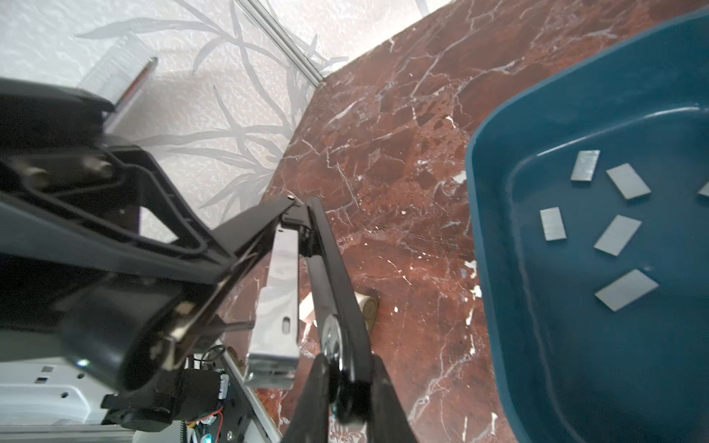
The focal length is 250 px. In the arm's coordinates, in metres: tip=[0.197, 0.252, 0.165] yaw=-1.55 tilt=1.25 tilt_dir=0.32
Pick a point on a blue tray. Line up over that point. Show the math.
Blue tray: at (604, 375)
Spot straight below the gripper: (342, 365)
Gap right in the picture: about 0.077 m
Gap up in the picture: about 0.005 m (measured parallel to the ground, though from here the point appears below the landing spot)
Picture right, in the arm's axes = (cos(yaw), sin(yaw)) = (cos(-1.55), sin(-1.55)) = (0.021, -1.000)
Picture up, in the arm's axes = (-sin(yaw), cos(yaw)) = (1.000, 0.021)
Move = gap right * picture right + gap up * picture up = 0.077 * (0.021, -1.000) + 0.005 * (1.000, 0.021) = (0.007, -0.077) m
Target = tip + move = (0.197, 0.252) + (0.007, -0.077) = (0.204, 0.175) m
Distance to move = sqrt(0.007^2 + (-0.077)^2) = 0.077 m
Lined up to begin with (within 0.02 m)? 0.077 >= 0.02, so no
